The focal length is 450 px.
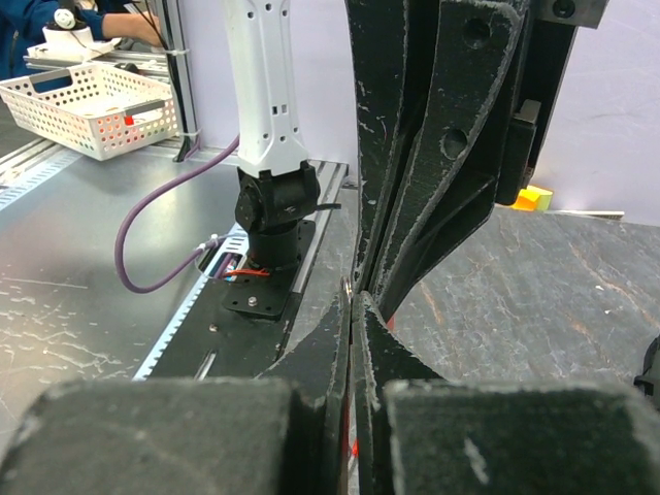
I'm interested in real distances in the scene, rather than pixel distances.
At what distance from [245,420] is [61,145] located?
97.0 cm

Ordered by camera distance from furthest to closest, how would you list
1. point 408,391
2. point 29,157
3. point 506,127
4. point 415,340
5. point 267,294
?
point 29,157 → point 267,294 → point 415,340 → point 506,127 → point 408,391

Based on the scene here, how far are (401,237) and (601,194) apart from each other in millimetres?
774

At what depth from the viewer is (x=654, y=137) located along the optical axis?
2.275 ft

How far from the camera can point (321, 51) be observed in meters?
0.724

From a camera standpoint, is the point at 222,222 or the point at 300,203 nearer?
the point at 300,203

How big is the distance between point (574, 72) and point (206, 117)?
0.624 meters

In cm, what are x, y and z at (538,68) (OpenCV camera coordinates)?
(7.0, -6.0, 14.5)

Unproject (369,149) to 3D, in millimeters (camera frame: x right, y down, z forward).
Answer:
(14, -33, 151)

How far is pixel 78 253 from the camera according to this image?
0.597 m

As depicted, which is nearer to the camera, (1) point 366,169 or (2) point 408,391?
(2) point 408,391

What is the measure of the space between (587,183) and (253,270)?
1.977ft

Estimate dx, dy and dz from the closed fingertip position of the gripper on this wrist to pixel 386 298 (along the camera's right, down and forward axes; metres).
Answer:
(0.013, 0.001, 0.013)

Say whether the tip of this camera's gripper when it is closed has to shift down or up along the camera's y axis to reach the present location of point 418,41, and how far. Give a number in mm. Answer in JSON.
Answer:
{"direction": "up", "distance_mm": 77}

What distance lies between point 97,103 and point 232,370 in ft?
2.676

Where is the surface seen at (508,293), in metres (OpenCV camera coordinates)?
(0.229, 0.059, 0.556)

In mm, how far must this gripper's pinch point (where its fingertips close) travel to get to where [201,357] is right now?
356

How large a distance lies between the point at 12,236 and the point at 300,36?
1.660 feet

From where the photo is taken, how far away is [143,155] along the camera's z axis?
2.718 ft

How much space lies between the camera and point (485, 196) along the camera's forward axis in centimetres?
17.9

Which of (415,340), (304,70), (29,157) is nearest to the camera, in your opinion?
(415,340)

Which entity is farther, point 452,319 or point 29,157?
point 29,157

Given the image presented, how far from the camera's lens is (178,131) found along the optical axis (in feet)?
2.737

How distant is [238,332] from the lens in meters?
0.493

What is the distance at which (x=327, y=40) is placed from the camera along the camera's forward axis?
0.712 metres

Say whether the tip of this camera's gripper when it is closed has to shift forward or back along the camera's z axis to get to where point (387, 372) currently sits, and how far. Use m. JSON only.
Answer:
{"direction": "back", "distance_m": 0.069}

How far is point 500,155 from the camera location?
0.521 feet
